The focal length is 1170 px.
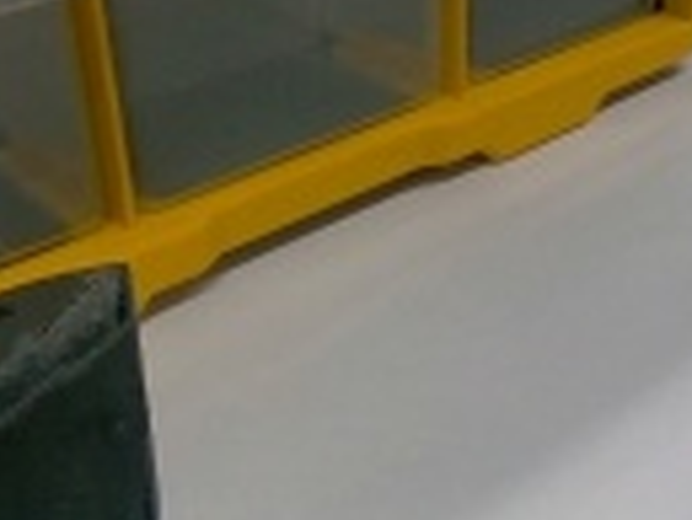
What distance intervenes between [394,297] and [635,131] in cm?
13.3

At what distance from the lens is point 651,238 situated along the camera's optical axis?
1.153 ft

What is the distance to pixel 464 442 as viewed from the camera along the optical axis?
280 millimetres

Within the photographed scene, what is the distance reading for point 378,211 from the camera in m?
0.371

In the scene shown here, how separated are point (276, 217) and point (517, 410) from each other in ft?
0.324

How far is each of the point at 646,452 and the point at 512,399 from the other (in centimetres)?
3.8

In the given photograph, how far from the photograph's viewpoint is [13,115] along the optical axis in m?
0.296

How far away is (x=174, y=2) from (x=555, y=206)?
134 millimetres

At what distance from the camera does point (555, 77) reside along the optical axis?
400 millimetres

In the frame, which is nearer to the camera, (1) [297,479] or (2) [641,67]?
(1) [297,479]

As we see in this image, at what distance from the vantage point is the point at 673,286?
328 mm

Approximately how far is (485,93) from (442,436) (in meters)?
0.146

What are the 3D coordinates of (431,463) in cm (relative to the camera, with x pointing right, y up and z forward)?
(2.1, -4.7, 27.5)

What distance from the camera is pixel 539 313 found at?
0.323 m

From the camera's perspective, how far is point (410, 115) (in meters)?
0.376

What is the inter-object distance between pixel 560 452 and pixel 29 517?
0.674 ft

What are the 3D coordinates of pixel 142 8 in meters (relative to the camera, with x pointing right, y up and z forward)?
(-0.048, 0.062, 0.302)

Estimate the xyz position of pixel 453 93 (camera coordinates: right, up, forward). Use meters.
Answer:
(0.036, 0.055, 0.384)

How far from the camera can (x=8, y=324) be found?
0.298 feet
